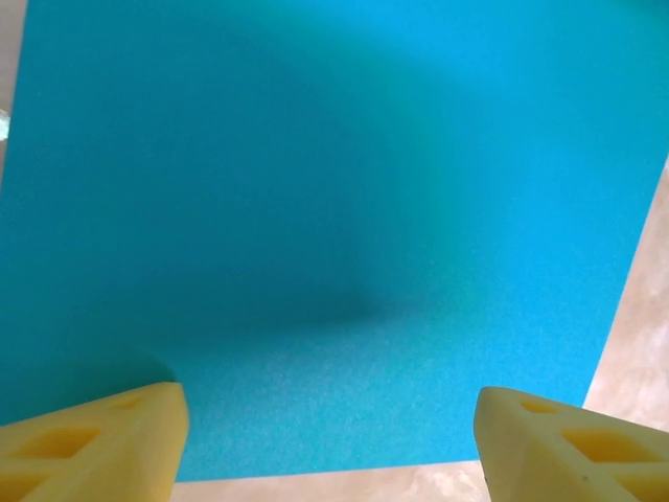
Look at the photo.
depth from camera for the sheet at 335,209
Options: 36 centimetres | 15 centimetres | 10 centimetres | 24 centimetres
10 centimetres

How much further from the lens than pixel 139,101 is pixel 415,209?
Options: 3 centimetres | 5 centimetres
3 centimetres

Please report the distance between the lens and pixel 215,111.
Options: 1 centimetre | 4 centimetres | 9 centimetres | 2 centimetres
9 centimetres

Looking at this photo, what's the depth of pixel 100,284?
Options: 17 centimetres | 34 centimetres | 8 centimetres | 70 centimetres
8 centimetres

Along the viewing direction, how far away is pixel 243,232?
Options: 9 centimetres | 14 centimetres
9 centimetres

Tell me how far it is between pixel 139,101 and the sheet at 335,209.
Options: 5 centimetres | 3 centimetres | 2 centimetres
5 centimetres

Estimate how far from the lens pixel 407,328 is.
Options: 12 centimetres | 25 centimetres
12 centimetres

